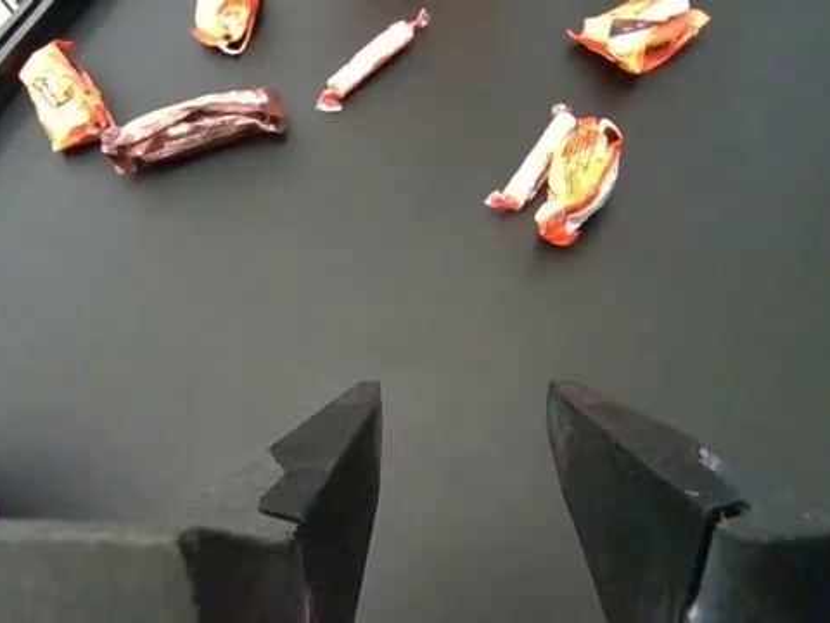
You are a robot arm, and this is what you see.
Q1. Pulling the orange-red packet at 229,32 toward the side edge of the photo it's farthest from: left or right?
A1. Right

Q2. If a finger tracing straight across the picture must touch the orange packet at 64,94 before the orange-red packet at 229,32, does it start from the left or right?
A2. Left

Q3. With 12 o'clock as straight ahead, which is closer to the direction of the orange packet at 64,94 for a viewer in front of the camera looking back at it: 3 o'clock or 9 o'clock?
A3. 3 o'clock

